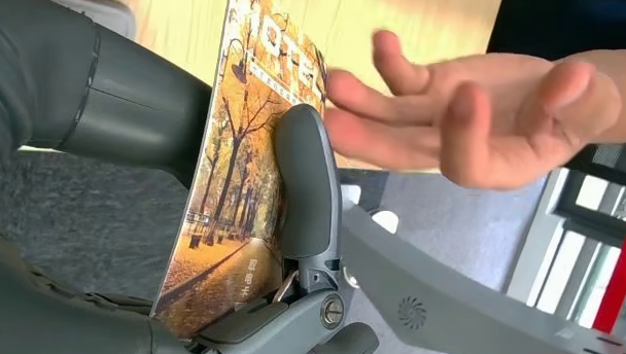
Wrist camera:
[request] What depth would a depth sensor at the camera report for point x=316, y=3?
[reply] 406 millimetres
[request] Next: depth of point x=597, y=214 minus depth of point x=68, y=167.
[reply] 2144 millimetres
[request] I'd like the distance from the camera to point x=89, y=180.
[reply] 1117 millimetres
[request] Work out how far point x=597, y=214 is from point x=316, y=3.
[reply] 3474 millimetres
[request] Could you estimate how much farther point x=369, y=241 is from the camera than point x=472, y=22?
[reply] 947 millimetres
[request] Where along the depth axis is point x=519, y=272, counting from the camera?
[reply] 3722 millimetres
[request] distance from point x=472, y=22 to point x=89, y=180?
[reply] 972 millimetres
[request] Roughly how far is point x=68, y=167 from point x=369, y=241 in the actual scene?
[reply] 954 millimetres
